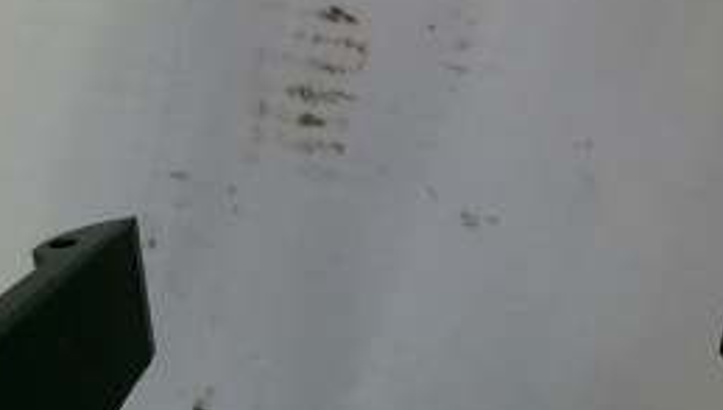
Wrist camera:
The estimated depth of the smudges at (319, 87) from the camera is 261mm.
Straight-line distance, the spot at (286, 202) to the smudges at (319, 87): 51mm.
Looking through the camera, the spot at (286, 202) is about 263mm away.
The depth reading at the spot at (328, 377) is 266mm.
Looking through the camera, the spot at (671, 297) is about 263mm away.
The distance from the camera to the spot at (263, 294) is 265mm.
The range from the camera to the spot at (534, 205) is 262mm.
